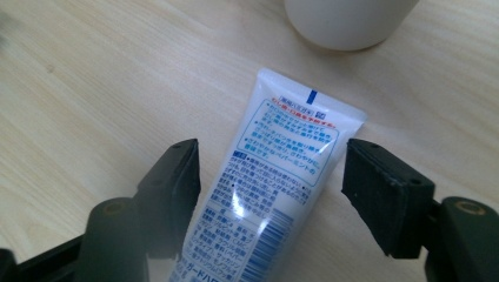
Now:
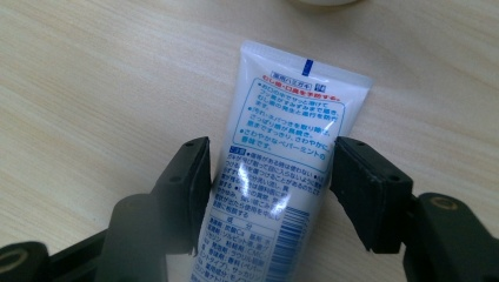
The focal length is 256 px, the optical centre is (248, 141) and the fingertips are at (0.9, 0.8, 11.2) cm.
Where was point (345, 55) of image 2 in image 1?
[346, 92]
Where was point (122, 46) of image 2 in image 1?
[160, 59]
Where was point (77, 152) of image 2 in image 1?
[103, 139]
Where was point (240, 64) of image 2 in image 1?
[255, 86]
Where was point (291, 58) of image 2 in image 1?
[299, 87]
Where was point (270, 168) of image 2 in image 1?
[264, 173]
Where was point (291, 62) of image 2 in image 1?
[298, 91]
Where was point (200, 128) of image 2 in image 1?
[212, 135]
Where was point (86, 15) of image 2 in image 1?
[136, 31]
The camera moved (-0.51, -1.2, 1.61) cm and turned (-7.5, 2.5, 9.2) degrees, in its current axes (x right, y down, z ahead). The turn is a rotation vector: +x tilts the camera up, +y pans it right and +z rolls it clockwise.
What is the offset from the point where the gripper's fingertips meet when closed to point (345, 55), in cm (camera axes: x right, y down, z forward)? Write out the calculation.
Match in image 1: (346, 92)
Lens distortion: small
Corrected for the turn = (346, 92) rotated by (7.5, -2.5, -9.2) degrees = (325, 43)
Disparity in x = 325 - 345 = -20 px
Pixels from centre = 325 - 248 = 77 px
Depth = (focal length · move right - pixels from centre · move ahead) / disparity = (256 · (-0.51) - 77 · 1.61) / (-20) = (-130.56 - 123.97) / (-20) = -254.53 / (-20) = 12.7 cm
Right of the camera = (x - centre x) · depth / focal length = (345 - 248) · 12.7 / 256 = 4.8 cm
Down from the camera = (y - centre y) · depth / focal length = (55 - 141) · 12.7 / 256 = -4.3 cm
Offset = (right, down, depth) - fingertips = (4.8, -4.3, 12.7) - (0.9, 0.8, 11.2) = (3.9, -5.1, 1.5) cm
Between the fingers? no
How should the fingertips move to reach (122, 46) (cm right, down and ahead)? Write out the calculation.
Match in image 1: (160, 59)
Lens distortion: small
Corrected for the turn = (160, 59) rotated by (7.5, -2.5, -9.2) degrees = (127, 36)
Disparity in y = 36 - 46 = -10 px
Pixels from centre = 36 - 141 = -105 px
Depth = (focal length · move down - pixels from centre · move ahead) / disparity = (256 · (-1.2) - (-105) · 1.61) / (-10) = (-307.2 - (-169.05)) / (-10) = -138.15 / (-10) = 13.8 cm
Right of the camera = (x - centre x) · depth / focal length = (122 - 248) · 13.8 / 256 = -6.8 cm
Down from the camera = (y - centre y) · depth / focal length = (46 - 141) · 13.8 / 256 = -5.1 cm
Offset = (right, down, depth) - fingertips = (-6.8, -5.1, 13.8) - (0.9, 0.8, 11.2) = (-7.7, -5.9, 2.6) cm
Between the fingers? no
